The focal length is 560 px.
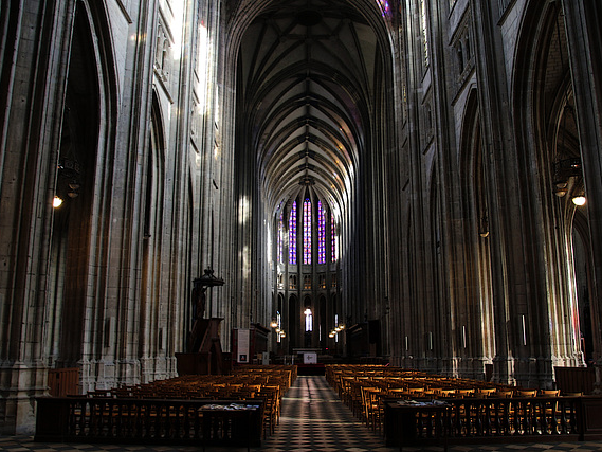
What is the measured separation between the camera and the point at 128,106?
15540 mm

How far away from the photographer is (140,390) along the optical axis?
11009mm

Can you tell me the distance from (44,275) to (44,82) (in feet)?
11.4

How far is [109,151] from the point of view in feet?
48.7

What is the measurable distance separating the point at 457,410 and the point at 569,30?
24.7 feet

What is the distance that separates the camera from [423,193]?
25558 mm

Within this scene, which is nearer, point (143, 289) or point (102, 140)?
point (102, 140)

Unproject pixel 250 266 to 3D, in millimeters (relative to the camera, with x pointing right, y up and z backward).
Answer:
(-4401, -3483, -48730)

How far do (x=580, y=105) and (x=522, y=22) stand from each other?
4.81 metres

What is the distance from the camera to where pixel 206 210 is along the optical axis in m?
26.1

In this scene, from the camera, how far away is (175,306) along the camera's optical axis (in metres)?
20.6

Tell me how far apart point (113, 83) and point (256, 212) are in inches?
1533

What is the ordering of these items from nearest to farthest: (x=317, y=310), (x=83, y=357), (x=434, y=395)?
(x=434, y=395)
(x=83, y=357)
(x=317, y=310)

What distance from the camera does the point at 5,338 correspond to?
30.2 feet

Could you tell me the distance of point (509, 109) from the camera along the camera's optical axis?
1530 centimetres

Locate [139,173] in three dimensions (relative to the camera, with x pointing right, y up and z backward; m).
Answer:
(-4.52, 1.48, -15.69)

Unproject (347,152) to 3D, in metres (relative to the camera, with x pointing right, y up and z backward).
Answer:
(4.83, 7.58, -58.43)

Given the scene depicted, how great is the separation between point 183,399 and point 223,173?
81.2ft

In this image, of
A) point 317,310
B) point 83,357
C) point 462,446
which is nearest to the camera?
point 462,446

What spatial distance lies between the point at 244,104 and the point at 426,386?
36457mm

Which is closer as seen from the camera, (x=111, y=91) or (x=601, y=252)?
(x=601, y=252)

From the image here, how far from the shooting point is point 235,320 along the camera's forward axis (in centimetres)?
3923

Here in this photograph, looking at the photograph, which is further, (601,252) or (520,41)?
(520,41)
